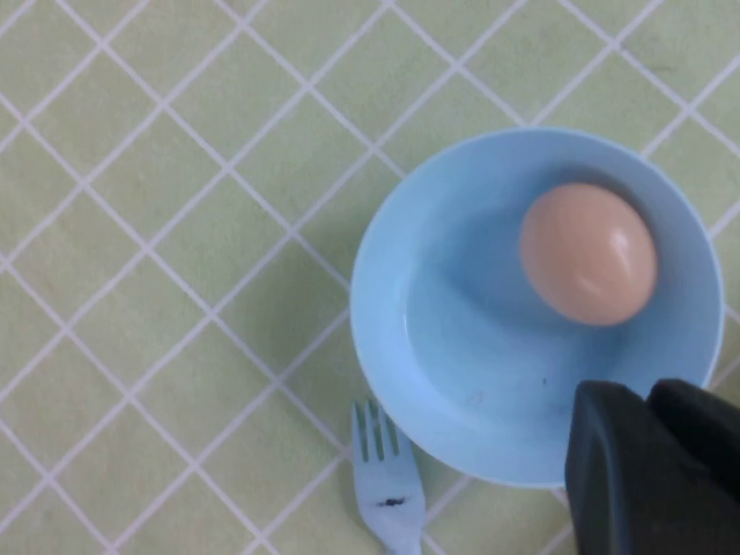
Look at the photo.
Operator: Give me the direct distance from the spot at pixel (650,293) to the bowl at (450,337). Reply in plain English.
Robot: The distance is about 78 millimeters.
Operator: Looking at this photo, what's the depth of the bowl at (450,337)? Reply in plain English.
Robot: The depth is 285 millimeters.
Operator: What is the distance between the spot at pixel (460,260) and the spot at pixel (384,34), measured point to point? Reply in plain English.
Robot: Looks like 104 millimeters.
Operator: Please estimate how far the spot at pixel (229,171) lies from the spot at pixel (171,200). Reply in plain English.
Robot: Somewhere around 29 millimeters.
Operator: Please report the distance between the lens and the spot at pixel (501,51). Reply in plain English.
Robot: About 295 millimeters.
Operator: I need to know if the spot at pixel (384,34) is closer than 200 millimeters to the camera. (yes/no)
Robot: no
